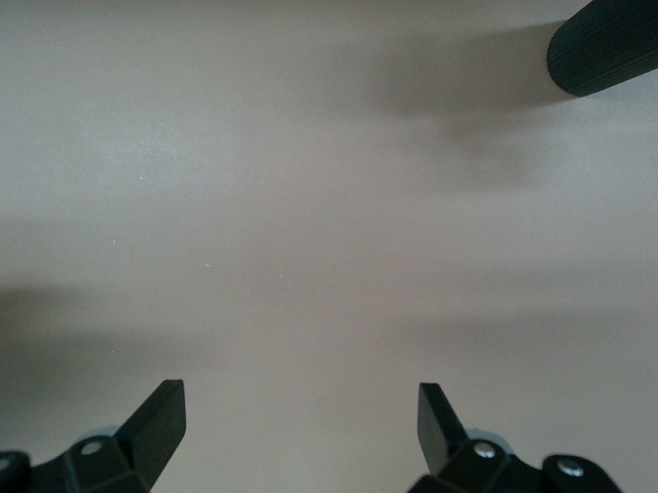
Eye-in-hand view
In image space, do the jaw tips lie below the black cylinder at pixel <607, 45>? Yes.
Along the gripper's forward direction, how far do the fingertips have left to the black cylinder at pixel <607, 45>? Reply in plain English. The approach depth from the fingertips to the black cylinder at pixel <607, 45> is about 24.2 cm.
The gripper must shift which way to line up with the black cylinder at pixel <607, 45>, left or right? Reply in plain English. From the hand's current position, the black cylinder at pixel <607, 45> is to the right.
